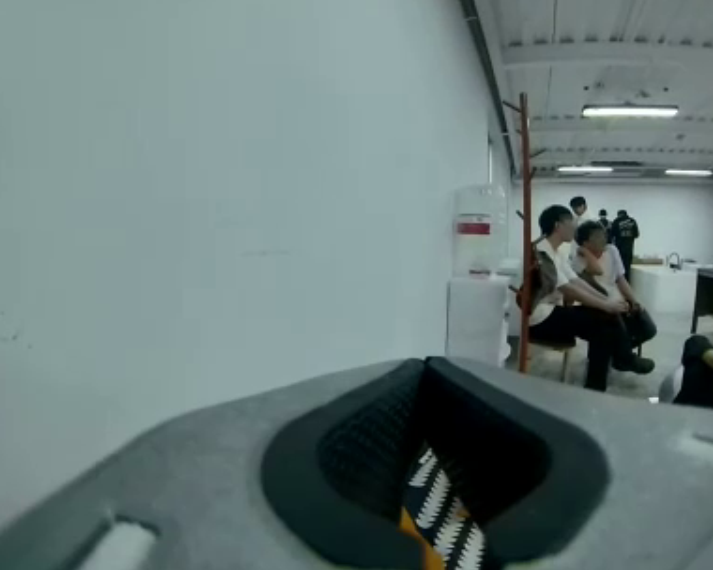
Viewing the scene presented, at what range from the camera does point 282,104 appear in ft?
1.37

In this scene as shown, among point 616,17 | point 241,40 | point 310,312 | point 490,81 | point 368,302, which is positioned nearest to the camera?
point 241,40

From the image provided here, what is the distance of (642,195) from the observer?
3190 millimetres

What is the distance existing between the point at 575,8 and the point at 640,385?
289.9 cm

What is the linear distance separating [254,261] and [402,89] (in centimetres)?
71.0

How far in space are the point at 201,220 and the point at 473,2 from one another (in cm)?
215.1

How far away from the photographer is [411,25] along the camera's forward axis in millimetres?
739

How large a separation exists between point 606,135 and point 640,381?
3.64 meters

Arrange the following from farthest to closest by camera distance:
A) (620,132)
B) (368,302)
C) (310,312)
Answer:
1. (620,132)
2. (368,302)
3. (310,312)

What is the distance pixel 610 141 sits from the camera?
292.0cm

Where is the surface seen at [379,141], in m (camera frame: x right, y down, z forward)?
(0.051, -0.376, 0.686)

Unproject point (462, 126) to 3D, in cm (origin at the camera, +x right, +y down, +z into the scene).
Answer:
(59.5, -92.0, 139.8)

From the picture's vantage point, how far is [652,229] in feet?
10.52

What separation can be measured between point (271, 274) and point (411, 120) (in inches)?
28.04

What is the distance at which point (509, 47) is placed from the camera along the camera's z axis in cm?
170.9

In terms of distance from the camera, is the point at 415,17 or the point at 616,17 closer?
the point at 415,17

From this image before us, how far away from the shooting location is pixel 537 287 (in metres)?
1.00

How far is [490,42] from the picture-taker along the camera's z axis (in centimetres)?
152.9

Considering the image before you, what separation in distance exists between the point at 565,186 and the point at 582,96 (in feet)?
7.32

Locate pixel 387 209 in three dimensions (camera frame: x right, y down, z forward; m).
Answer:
(0.082, -0.209, 0.765)

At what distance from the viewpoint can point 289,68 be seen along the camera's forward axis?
0.41 metres

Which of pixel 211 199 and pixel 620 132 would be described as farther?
pixel 620 132

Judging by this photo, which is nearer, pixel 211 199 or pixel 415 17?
pixel 211 199
